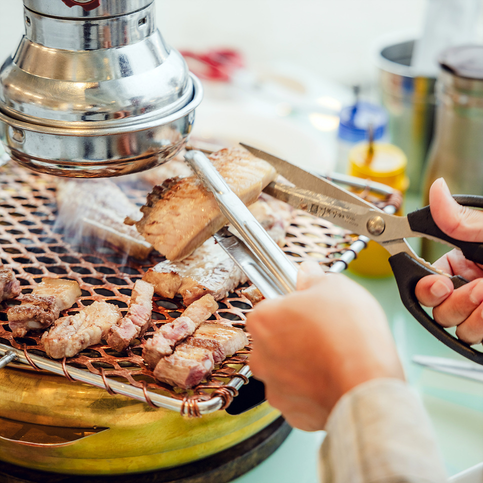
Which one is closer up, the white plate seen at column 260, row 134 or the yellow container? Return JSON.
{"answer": "yellow container"}

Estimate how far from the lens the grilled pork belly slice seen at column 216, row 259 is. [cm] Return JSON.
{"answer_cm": 60.1}

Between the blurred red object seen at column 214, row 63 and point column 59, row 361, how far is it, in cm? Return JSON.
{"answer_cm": 57.9}

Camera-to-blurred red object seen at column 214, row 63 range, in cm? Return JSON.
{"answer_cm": 100.2}

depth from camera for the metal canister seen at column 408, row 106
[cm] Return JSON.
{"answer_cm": 82.6}

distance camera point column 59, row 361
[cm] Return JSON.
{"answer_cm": 52.7}

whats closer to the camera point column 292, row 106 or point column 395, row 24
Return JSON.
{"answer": "point column 292, row 106"}

